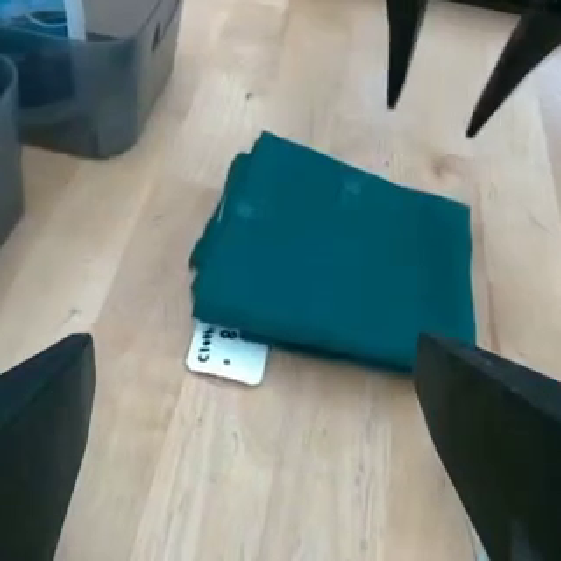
### would 10 in of forward travel leave the gripper short of the cloth at <340, 263>
No.

### would 2 in of forward travel leave the gripper short of the small white tag at <225, 356>
Yes.

### How much left-right adjustment before the fingers are lined up with the cloth at <340, 263>, in inches?
Just about 2.3 in right.

### As viewed from the wrist camera, by how much is the small white tag at <225, 356> above or below the gripper's line, in inches?
3.1 in down relative to the gripper axis.

